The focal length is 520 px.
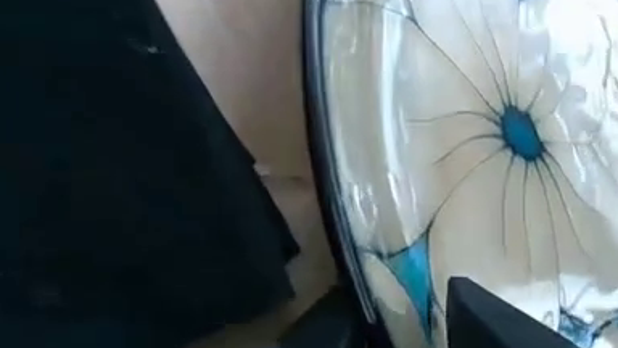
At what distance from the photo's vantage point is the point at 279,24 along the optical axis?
112mm

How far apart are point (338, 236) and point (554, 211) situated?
0.08 m

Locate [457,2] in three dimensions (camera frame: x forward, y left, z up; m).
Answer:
(0.130, -0.038, 0.043)

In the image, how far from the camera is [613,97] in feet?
0.53

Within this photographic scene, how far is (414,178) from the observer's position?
113 millimetres

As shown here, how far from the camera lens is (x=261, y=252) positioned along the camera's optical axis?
0.10 meters

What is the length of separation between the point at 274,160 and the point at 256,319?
1.24 inches

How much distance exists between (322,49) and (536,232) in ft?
0.26

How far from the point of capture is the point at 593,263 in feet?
0.47

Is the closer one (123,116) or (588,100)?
(123,116)

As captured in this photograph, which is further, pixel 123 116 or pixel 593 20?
pixel 593 20

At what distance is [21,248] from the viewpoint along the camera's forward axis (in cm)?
8.4

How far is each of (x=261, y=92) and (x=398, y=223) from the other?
0.04 metres

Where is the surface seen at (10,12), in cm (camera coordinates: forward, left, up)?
(8.6, 4.6, 2.5)

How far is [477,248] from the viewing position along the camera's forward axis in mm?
122

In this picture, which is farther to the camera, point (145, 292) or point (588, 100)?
point (588, 100)

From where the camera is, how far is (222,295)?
0.10 meters

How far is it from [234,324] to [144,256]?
0.79 inches

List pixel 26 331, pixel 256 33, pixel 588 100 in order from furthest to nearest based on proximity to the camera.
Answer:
pixel 588 100 → pixel 256 33 → pixel 26 331

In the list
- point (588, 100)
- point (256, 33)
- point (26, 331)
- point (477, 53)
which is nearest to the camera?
point (26, 331)

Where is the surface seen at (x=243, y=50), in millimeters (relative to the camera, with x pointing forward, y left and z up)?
(105, 12, 24)

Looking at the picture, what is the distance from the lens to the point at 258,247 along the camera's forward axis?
98 mm

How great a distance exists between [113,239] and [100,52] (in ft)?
0.10
